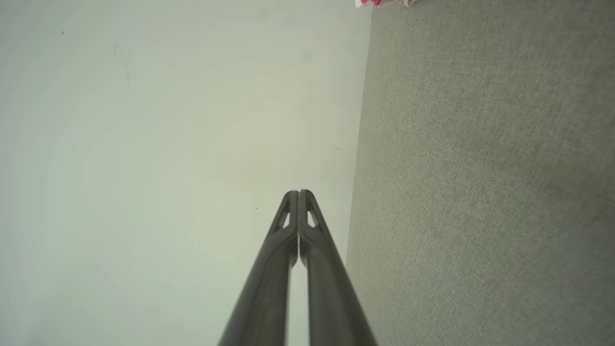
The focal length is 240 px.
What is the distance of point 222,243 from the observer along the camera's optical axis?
0.722 meters

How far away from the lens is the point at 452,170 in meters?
0.189

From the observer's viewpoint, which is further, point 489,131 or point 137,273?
point 137,273

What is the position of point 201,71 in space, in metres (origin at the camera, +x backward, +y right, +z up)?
(-0.538, -0.245, 0.276)

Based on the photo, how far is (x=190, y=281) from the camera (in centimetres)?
73.7

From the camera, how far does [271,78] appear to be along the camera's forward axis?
55.3cm

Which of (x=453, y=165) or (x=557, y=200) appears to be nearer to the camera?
(x=557, y=200)

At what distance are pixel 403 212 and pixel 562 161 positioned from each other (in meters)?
0.160

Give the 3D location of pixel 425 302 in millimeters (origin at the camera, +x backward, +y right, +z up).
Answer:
(-228, 117, -110)

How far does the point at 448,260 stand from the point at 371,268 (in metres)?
0.186

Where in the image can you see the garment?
(384, 2)

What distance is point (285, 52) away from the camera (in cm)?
53.3

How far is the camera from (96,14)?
0.451 m

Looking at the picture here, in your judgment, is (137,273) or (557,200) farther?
(137,273)

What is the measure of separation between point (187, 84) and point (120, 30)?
158mm

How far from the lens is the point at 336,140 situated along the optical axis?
24.40 inches

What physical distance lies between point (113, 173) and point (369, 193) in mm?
642

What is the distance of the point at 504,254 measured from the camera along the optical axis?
148mm
